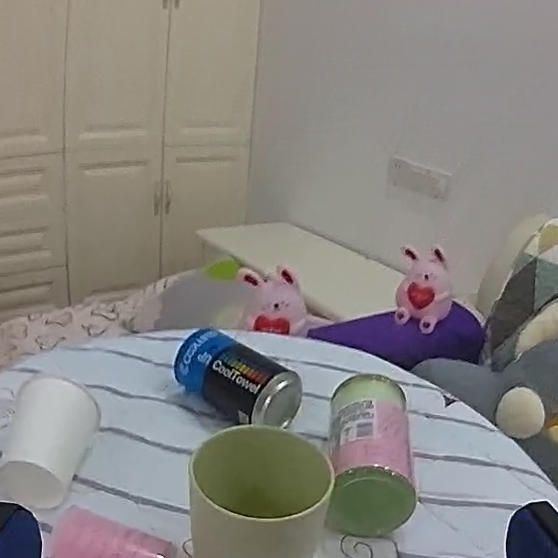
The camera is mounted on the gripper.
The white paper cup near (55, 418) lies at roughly 39.9 cm from the camera.
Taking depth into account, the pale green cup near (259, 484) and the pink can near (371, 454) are 8.5 cm apart.
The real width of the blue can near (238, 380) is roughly 6.4 cm.
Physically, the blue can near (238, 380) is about 12.5 cm in length.
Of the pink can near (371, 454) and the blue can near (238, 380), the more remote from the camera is the blue can.
